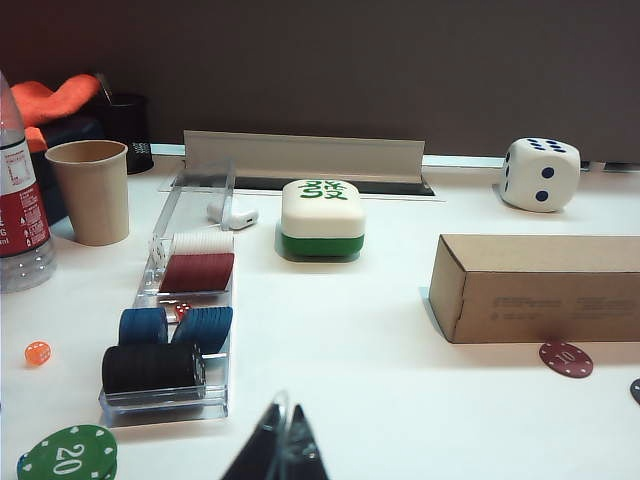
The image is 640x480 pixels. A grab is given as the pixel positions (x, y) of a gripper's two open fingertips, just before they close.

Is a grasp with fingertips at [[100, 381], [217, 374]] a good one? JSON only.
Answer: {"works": true}

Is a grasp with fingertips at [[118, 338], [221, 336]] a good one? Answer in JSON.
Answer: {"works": false, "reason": "misses"}

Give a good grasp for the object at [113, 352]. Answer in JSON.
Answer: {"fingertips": [[94, 407], [237, 401]]}

